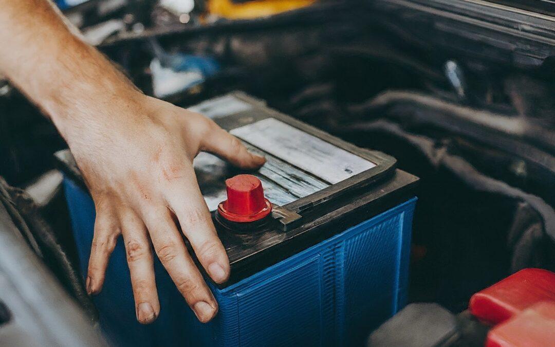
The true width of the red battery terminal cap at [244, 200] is 0.04 m.
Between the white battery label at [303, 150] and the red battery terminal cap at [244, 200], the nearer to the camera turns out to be the red battery terminal cap.
